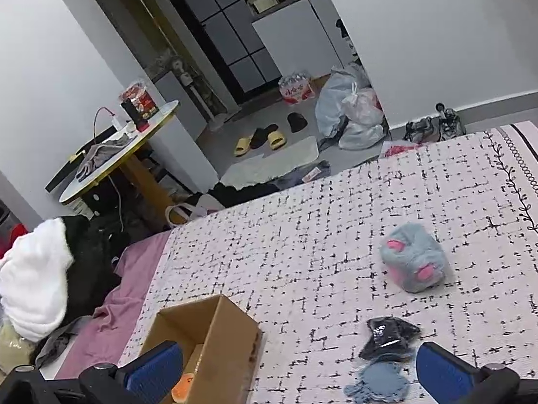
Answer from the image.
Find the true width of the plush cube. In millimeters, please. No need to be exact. 77
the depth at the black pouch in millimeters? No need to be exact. 398
